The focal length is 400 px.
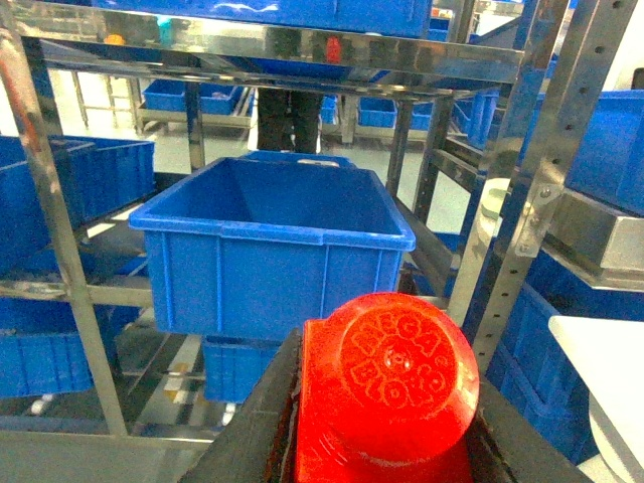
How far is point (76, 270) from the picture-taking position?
0.662 meters

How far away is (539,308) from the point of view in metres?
0.757

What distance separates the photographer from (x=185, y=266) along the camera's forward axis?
1.664 ft

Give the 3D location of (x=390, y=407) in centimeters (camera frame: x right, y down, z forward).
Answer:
(1.0, 2.5, 6.5)

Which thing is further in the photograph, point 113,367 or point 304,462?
point 113,367

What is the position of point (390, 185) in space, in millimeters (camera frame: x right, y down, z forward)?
(213, -221, 1338)

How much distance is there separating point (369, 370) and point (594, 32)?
25.07 inches

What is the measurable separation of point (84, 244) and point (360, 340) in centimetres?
72.1

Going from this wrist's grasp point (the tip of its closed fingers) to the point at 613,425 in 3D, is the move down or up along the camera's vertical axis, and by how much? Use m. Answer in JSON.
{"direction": "down", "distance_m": 0.183}

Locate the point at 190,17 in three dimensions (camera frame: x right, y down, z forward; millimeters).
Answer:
(-163, -283, 482)

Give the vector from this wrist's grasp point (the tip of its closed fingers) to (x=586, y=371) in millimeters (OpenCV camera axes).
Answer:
(335, 135, 430)

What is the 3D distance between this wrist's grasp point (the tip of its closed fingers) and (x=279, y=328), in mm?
458

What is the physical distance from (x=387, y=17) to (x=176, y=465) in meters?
1.180

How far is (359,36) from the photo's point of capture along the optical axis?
0.481 meters

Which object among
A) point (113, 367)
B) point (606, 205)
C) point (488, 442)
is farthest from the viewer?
point (113, 367)

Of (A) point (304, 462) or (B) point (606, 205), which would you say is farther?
(B) point (606, 205)

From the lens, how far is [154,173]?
1344 mm

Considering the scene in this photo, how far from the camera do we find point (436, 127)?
1.224 meters

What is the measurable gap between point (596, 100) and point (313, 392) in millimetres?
661

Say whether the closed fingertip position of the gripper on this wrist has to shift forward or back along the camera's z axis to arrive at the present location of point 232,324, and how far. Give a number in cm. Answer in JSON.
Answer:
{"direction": "forward", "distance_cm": 44.1}

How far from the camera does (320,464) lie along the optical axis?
0.070 m

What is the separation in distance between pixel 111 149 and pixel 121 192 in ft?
0.445

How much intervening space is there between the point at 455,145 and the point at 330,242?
0.826 meters

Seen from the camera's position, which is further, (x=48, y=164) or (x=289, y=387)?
(x=48, y=164)

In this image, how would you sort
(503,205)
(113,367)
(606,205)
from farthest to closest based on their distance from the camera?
1. (113,367)
2. (503,205)
3. (606,205)

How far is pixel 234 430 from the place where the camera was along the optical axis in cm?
6.5

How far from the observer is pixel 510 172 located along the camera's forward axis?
0.587m
